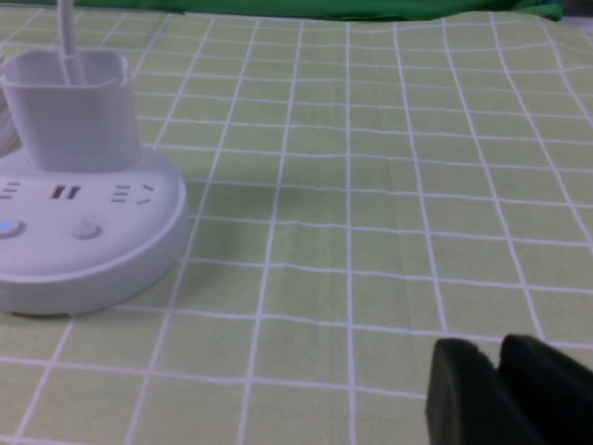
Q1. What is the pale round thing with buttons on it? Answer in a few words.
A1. The base of a device

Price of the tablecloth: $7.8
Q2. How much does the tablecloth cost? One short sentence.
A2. The tablecloth costs $7.8.

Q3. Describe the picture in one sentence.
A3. A pale device with a round base and an upright pole stands on a green surface with a grid of light lines, with dark gripper tips at the lower right.

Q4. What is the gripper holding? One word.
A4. Nothing

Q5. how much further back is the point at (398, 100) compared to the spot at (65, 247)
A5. approx. 196 millimeters

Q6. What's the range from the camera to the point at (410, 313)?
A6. approx. 300 millimeters

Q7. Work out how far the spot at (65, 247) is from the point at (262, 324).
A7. approx. 109 millimeters

